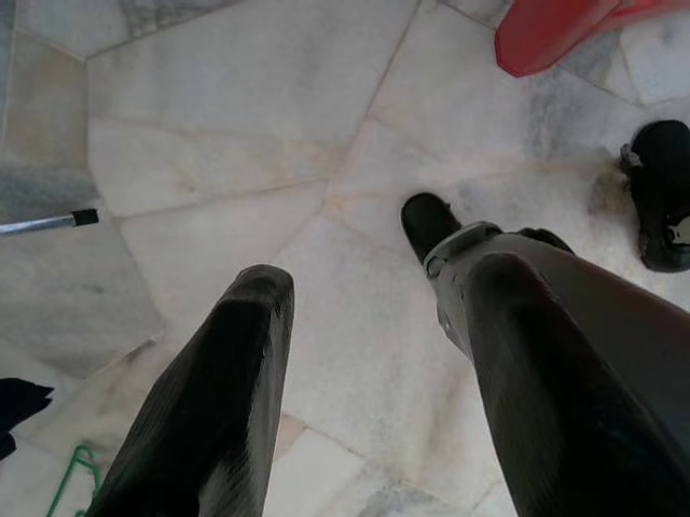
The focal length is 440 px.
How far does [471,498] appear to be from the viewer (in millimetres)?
684

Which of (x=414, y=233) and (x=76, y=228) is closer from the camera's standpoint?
(x=414, y=233)

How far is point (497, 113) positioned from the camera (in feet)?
1.945

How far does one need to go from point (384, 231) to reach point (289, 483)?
0.445m

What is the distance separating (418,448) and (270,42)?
631 millimetres

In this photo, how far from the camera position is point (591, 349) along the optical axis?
0.066 metres

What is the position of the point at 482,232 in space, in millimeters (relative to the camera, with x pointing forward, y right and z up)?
(425, 129, 25)

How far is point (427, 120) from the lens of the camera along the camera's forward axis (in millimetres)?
601

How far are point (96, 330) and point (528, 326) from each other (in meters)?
0.777

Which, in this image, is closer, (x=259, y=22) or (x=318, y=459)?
(x=259, y=22)

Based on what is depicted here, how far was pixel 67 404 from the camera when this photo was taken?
2.456 feet

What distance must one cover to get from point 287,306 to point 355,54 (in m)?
0.571

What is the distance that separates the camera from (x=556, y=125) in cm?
58.8

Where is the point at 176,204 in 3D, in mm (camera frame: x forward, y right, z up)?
(649, -254, 80)

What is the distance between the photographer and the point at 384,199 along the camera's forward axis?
623 mm

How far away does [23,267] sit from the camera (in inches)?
27.60
